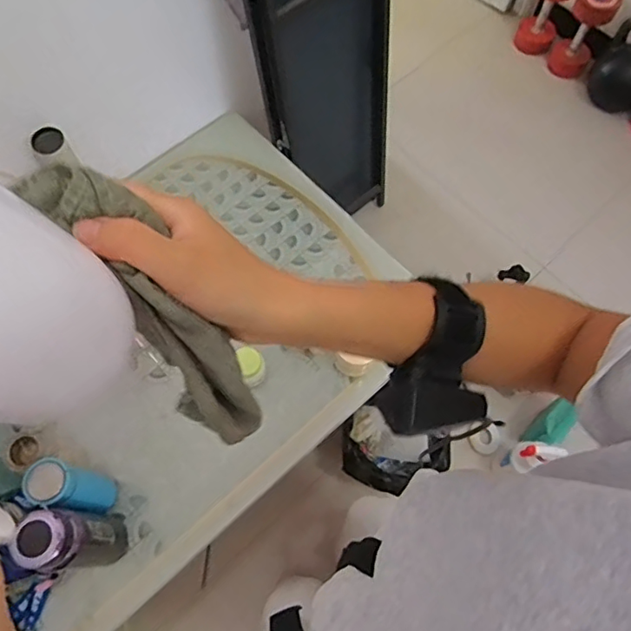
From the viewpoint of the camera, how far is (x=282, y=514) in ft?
5.186

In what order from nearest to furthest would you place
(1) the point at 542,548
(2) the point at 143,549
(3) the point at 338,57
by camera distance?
(1) the point at 542,548, (2) the point at 143,549, (3) the point at 338,57

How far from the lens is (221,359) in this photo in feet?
0.950

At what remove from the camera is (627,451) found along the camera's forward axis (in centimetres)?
26.8

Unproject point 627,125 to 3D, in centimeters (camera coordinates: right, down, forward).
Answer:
(99.0, -60.3, 173.8)

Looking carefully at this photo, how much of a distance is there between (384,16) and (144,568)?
3.843 feet

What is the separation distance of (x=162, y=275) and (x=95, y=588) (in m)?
0.808

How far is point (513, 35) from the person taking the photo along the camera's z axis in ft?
6.527

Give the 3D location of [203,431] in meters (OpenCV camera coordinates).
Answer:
(-0.204, 0.212, 0.984)

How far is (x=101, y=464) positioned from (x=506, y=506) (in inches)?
32.94

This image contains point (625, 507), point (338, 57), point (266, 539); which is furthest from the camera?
point (266, 539)

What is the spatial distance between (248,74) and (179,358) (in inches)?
38.94

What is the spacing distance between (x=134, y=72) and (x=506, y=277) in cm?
101.0

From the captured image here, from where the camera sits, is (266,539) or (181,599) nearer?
(181,599)

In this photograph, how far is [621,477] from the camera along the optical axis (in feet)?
0.886

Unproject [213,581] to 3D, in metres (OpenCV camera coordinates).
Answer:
(-0.273, 0.708, 1.432)

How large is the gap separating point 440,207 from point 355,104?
0.448 metres

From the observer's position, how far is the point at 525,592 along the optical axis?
23.3cm

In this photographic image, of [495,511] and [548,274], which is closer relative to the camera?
[495,511]

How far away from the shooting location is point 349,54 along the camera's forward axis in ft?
4.142

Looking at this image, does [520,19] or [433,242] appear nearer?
[433,242]

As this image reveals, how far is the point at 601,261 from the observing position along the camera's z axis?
4.966 feet

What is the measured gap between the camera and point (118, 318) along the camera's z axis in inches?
9.51
